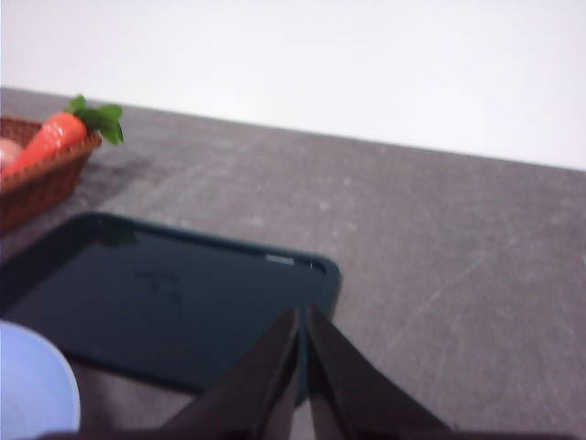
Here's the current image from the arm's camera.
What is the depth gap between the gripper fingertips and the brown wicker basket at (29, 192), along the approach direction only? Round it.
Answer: 0.27 metres.
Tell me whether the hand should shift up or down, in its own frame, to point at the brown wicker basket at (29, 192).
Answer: Down.
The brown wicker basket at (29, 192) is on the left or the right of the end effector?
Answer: Left.
